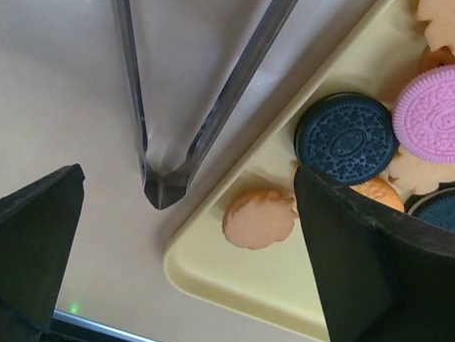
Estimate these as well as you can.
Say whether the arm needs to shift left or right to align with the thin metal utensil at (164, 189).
Left for the thin metal utensil at (164, 189).

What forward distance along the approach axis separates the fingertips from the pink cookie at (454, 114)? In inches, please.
The pink cookie at (454, 114) is 1.0 inches ahead.

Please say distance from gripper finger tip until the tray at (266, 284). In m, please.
0.152 meters in a straight line.

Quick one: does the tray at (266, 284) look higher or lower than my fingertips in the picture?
The tray at (266, 284) is lower in the picture.

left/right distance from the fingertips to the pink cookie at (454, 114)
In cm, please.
11.0 centimeters right, approximately.

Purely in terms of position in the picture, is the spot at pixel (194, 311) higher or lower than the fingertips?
In the picture, the spot at pixel (194, 311) appears lower than the fingertips.

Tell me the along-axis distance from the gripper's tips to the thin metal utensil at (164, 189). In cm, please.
The thin metal utensil at (164, 189) is 2.8 centimeters ahead.

